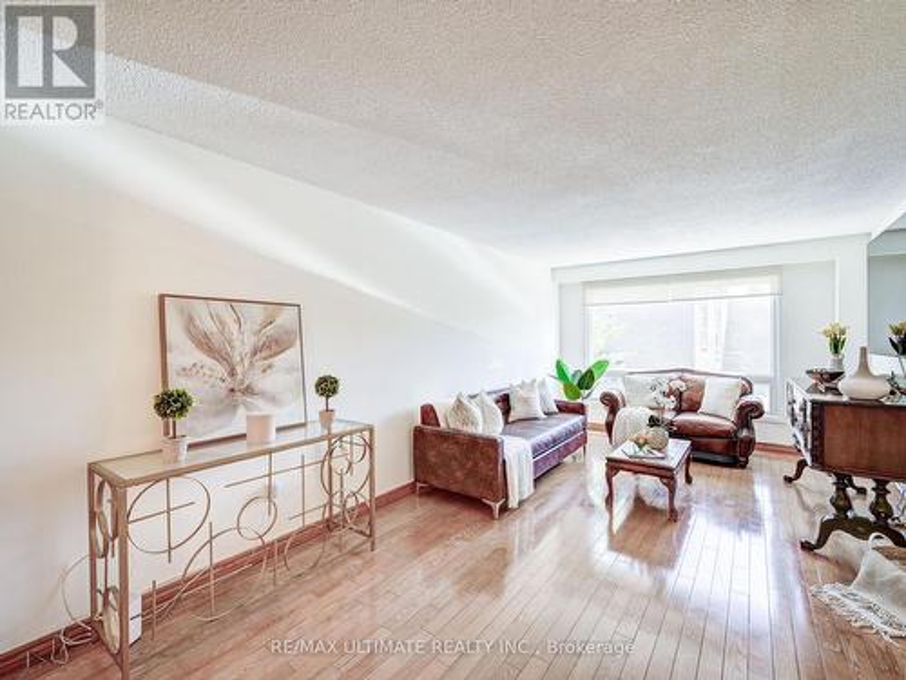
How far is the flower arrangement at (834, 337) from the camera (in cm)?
290.8
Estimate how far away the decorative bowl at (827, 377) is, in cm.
281.2
